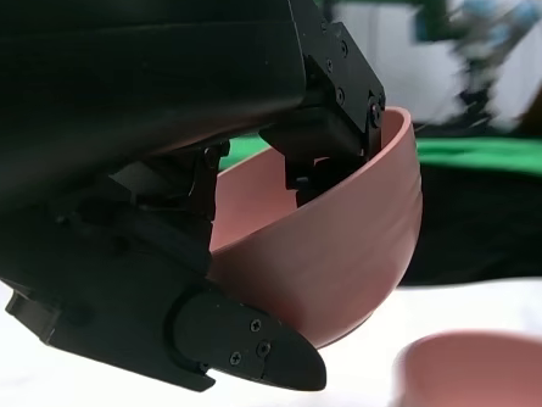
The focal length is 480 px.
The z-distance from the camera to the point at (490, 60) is 123.9 cm.
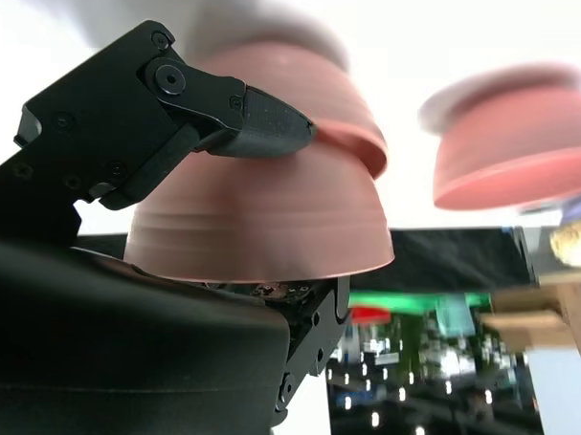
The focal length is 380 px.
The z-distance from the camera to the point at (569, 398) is 184.7 cm.
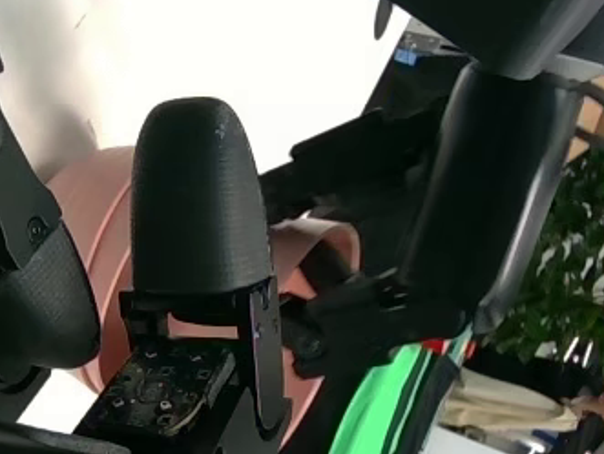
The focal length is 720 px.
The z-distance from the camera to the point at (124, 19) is 36.6 cm.
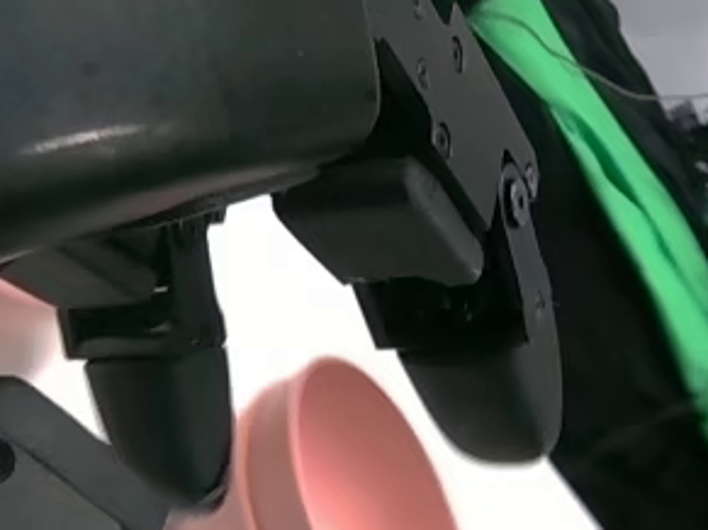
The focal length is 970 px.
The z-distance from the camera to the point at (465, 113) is 13.1 cm.
